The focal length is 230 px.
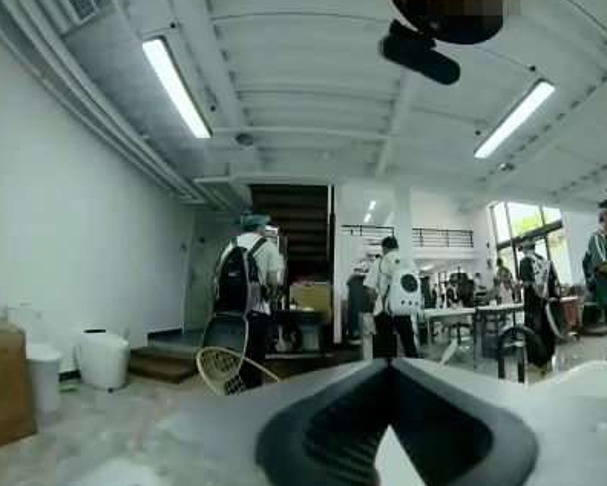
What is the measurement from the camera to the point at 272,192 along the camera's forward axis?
381.7 centimetres

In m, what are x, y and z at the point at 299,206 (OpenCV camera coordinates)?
(-0.075, -0.618, 3.977)

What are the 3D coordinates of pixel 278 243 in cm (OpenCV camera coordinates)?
(-35.4, 0.1, 334.5)

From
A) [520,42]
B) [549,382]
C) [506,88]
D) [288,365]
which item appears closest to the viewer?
[549,382]

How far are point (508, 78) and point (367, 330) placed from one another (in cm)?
286.3

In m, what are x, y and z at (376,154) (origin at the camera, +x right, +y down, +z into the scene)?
(0.913, -1.195, 2.843)

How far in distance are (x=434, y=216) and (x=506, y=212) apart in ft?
5.983

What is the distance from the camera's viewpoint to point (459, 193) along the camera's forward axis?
2971mm

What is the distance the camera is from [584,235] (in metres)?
2.609

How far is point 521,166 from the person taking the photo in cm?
203.5

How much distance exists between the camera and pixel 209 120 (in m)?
2.553

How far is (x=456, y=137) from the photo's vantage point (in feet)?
7.207

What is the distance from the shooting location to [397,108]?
186.5cm

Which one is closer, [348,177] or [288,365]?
[288,365]

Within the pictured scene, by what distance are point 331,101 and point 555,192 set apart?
14.601ft

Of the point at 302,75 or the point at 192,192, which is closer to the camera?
the point at 302,75

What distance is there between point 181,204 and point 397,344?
3.990m

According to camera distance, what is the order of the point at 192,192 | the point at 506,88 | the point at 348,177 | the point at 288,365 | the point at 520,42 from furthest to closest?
the point at 192,192 → the point at 348,177 → the point at 288,365 → the point at 506,88 → the point at 520,42

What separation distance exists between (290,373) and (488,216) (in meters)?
5.355

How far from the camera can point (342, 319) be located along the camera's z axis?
3.161 meters

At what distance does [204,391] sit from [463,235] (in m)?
5.558

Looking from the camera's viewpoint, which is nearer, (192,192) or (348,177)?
(348,177)

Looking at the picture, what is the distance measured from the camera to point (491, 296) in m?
2.901
